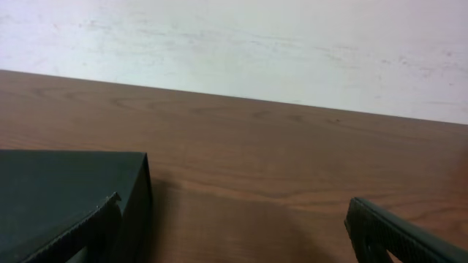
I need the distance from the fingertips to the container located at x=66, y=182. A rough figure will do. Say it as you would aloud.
One hundred ninety-six millimetres
